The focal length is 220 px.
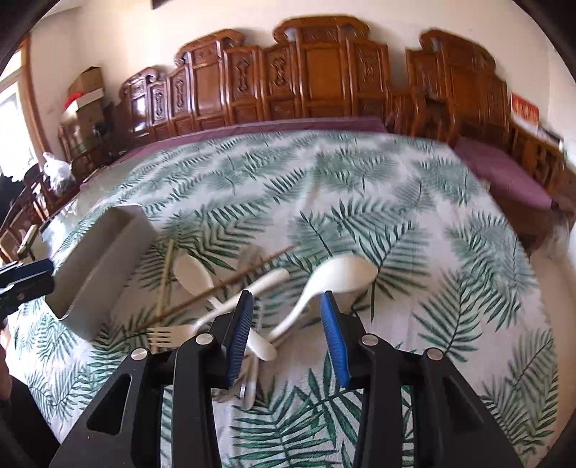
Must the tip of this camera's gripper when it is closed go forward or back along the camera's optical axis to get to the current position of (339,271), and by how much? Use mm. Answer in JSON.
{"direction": "forward", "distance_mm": 44}

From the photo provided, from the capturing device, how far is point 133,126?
131.5 cm

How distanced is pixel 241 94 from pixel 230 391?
4.458 feet

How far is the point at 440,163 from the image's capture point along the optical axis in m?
0.37

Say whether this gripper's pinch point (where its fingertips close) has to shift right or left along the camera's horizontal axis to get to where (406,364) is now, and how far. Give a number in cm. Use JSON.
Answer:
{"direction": "right", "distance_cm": 4.3}

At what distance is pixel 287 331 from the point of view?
18.1 centimetres

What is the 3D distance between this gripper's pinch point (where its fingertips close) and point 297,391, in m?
0.08

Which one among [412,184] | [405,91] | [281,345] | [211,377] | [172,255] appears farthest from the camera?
[405,91]

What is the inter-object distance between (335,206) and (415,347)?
0.675 feet

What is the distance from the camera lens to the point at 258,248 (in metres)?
0.26

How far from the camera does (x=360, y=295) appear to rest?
0.20m

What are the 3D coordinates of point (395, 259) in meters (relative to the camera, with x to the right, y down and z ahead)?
(0.119, 0.018, 0.221)

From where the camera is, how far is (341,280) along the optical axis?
168 mm

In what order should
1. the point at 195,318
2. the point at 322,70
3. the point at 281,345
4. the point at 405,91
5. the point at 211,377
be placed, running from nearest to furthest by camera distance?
the point at 211,377, the point at 281,345, the point at 195,318, the point at 405,91, the point at 322,70

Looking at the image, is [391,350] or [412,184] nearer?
[391,350]

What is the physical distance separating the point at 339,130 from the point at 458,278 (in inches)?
33.72

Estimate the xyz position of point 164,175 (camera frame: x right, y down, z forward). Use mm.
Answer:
(-307, -171, 478)

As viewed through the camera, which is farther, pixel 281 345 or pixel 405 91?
pixel 405 91

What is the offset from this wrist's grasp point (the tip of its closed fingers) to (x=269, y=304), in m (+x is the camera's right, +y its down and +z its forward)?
(-0.017, 0.021, 0.073)

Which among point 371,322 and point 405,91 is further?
point 405,91

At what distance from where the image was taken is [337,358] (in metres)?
0.07

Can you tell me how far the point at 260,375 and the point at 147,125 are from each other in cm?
186.0

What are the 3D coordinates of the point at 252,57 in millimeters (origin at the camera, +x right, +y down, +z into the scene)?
(-192, -1051, 921)

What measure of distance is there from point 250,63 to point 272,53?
0.14m

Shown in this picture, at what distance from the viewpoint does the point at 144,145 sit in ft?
4.53

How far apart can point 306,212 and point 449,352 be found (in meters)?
0.24

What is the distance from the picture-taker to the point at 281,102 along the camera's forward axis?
1.04 meters
